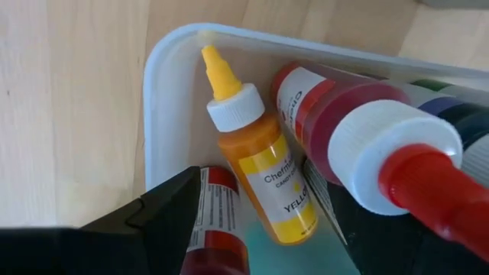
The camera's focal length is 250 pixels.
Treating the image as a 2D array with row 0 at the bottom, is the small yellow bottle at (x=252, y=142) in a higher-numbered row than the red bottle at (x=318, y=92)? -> no
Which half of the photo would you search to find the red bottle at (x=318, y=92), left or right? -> right
